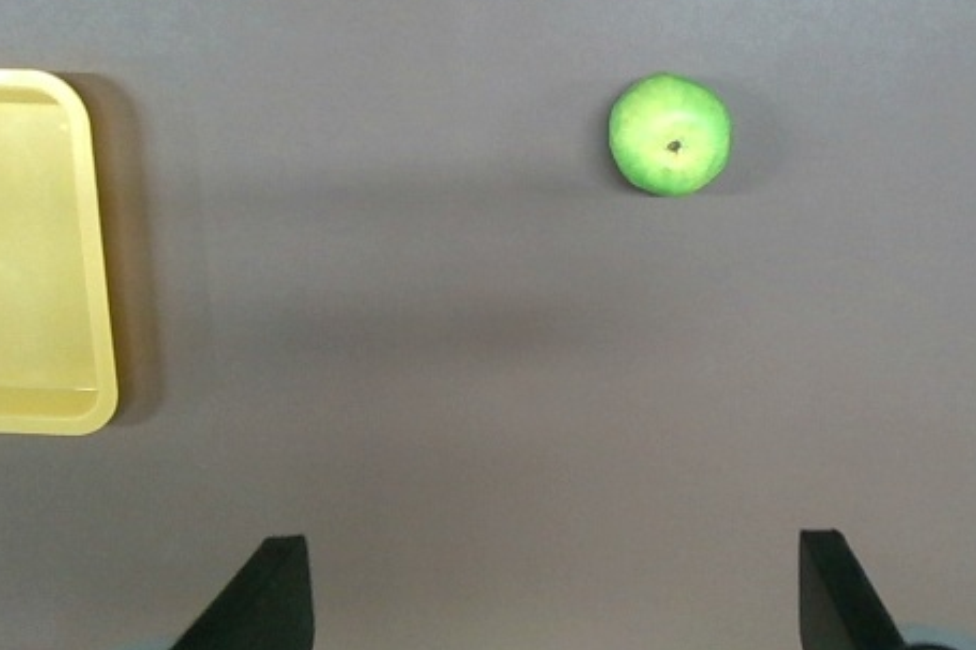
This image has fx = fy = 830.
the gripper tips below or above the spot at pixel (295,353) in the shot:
below
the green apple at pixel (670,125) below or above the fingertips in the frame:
above
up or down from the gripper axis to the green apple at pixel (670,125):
up
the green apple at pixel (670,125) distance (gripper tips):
14.5 inches
